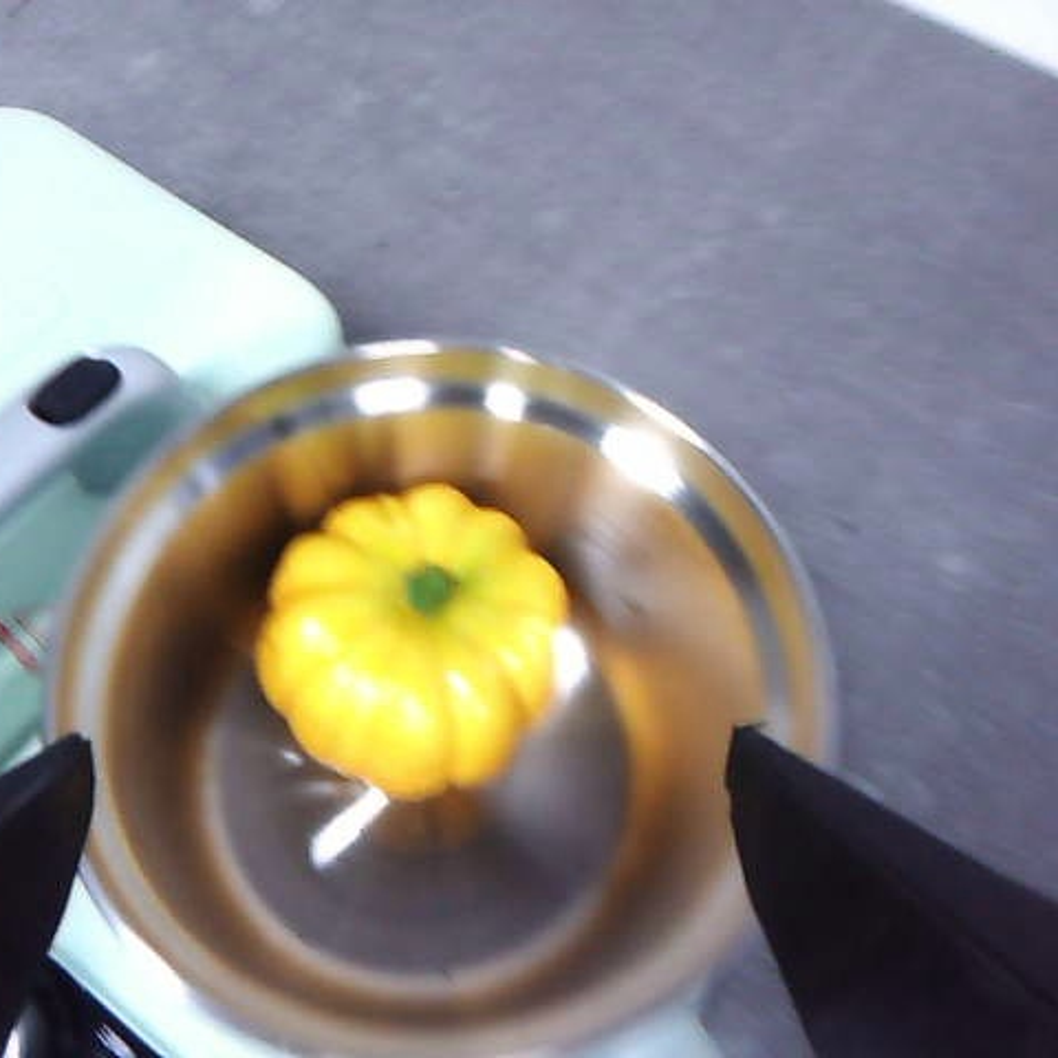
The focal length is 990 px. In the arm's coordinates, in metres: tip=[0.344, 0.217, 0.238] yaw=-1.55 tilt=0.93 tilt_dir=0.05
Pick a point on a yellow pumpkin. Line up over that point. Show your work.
Yellow pumpkin: at (417, 611)
Spot straight below the gripper: (422, 943)
Gap right in the picture ~ -0.001 m
Gap up in the picture ~ 0.070 m
Picture right, in the arm's axes = (cos(yaw), sin(yaw)) = (cos(-1.55), sin(-1.55)) = (0.021, -1.000)
Picture up, in the arm's axes = (-sin(yaw), cos(yaw)) = (1.000, 0.021)
Move = gap right * picture right + gap up * picture up = -0.001 * (0.021, -1.000) + 0.070 * (1.000, 0.021) = (0.070, 0.002) m
Goal = tip + move = (0.344, 0.217) + (0.070, 0.002) = (0.414, 0.219) m
Distance to move = sqrt(0.070**2 + 0.002**2) = 0.070 m
Lined up before moving (within 0.02 m)? 0.070 >= 0.02, so no
